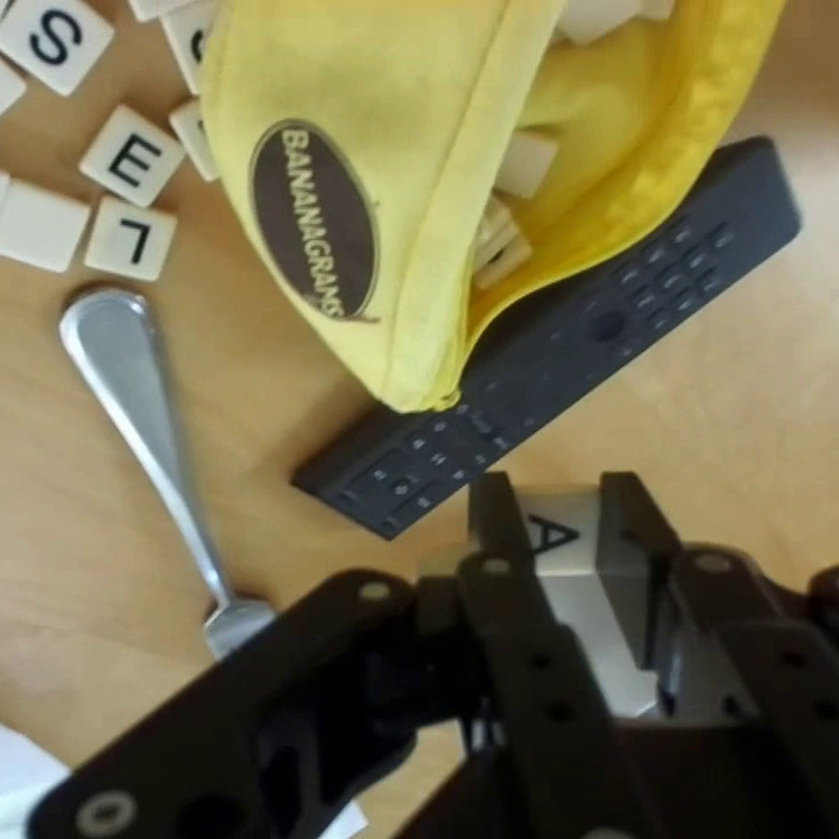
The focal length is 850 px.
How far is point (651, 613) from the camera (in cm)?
13.8
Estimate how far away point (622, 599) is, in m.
0.152
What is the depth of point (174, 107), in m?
0.201
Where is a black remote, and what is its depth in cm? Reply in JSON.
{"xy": [590, 322], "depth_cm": 25.9}
